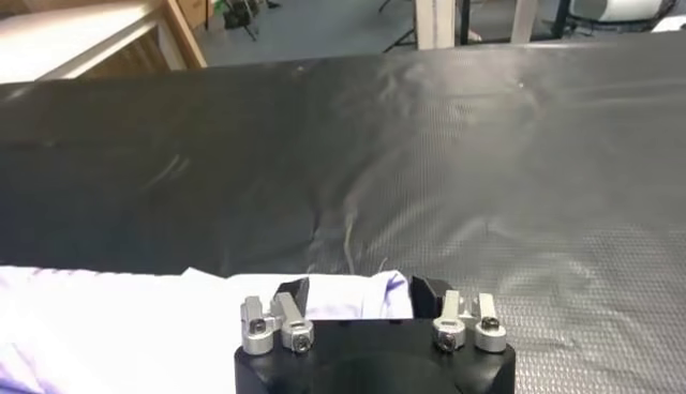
How much farther point (182, 73) is than point (512, 185) from the camera: 28.7 cm.
How much farther point (283, 114) is than point (278, 240) from the camera: 14.0 cm.
How much farther point (172, 124) is than point (330, 191) from the camera: 13.8 cm.
The range from the camera to point (135, 328) is 24.2 cm.
The real-world distance between point (278, 240) and point (330, 191) is approximately 6.5 cm.
The segment joining point (512, 185) and point (135, 328) has a length of 29.9 cm.
